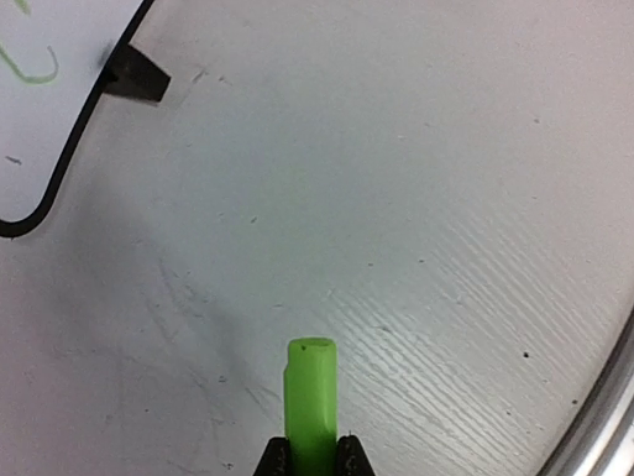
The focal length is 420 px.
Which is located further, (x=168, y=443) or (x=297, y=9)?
(x=297, y=9)

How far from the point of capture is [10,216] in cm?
12.5

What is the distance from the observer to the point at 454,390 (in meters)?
0.168

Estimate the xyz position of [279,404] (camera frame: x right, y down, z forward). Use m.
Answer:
(-0.015, 0.066, 0.158)

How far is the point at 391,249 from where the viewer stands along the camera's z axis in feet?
0.579

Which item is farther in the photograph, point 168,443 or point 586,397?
point 586,397

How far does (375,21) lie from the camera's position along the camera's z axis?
0.200m

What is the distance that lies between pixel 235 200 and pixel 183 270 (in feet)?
0.117

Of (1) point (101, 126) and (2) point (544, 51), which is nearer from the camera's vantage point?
(1) point (101, 126)

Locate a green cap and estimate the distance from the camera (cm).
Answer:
(312,424), 8.5 cm

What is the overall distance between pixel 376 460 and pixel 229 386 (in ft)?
0.225

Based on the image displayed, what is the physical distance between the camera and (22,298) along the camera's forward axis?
152 mm

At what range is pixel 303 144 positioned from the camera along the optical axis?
7.12 inches

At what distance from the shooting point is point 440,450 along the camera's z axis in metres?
0.162

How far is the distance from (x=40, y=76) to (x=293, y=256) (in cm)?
12.2

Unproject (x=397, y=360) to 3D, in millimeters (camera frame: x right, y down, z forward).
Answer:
(33, 51, 168)

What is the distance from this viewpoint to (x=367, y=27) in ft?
0.650

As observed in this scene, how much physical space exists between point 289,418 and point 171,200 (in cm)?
11.3
